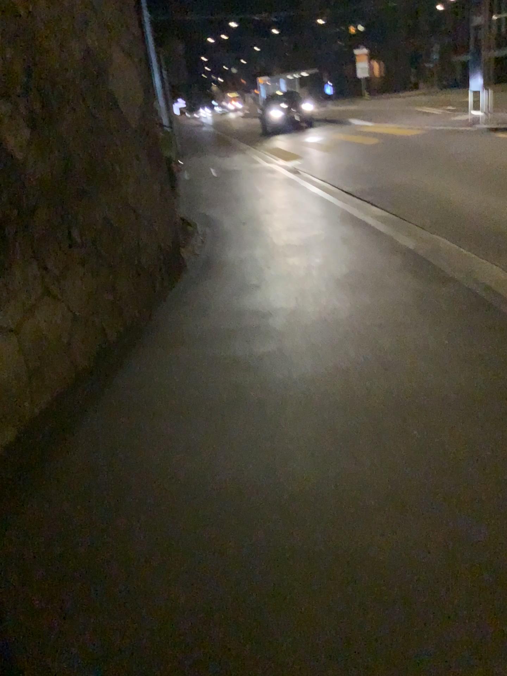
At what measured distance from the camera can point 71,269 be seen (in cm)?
333

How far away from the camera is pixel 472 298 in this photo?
3.84 meters

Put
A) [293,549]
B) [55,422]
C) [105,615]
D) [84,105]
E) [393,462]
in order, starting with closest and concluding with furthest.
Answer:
[105,615]
[293,549]
[393,462]
[55,422]
[84,105]

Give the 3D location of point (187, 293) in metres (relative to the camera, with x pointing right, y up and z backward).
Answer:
(-0.53, 0.31, -4.59)

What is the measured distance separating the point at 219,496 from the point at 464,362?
1568 mm

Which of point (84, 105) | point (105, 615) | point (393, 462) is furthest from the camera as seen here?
point (84, 105)

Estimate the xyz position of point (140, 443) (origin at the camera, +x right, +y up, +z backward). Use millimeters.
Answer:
(-515, -518, -2578)

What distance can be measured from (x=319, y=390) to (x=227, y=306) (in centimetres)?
151

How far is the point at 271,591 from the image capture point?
5.68 ft

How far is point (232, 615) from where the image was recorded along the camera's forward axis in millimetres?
1666

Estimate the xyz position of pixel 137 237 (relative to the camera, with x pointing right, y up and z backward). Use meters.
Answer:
(-0.88, 0.72, -4.32)

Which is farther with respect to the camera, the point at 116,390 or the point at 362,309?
the point at 362,309

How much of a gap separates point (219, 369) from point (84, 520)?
1.26 meters

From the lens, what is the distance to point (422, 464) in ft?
7.28

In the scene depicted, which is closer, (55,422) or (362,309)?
(55,422)

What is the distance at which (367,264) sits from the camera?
4.75m

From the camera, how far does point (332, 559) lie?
1.82 metres

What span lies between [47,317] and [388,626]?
2.30 metres

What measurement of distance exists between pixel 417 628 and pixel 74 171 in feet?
9.82

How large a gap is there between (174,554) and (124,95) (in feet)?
11.3

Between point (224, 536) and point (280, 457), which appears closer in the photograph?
point (224, 536)

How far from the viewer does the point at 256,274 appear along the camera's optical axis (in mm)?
4805

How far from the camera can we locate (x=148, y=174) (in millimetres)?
4570
